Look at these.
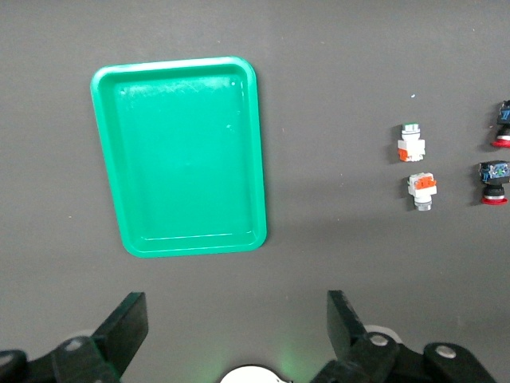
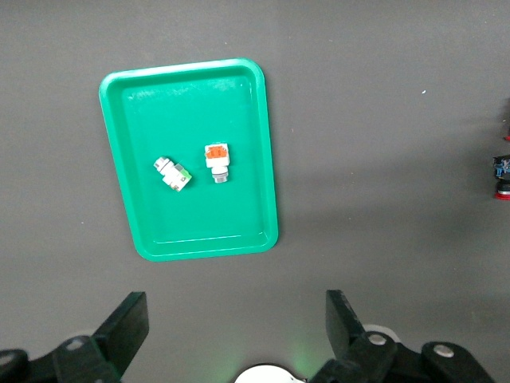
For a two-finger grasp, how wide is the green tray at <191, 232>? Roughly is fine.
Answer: 10 inches
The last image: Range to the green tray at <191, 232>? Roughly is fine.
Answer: 23 inches
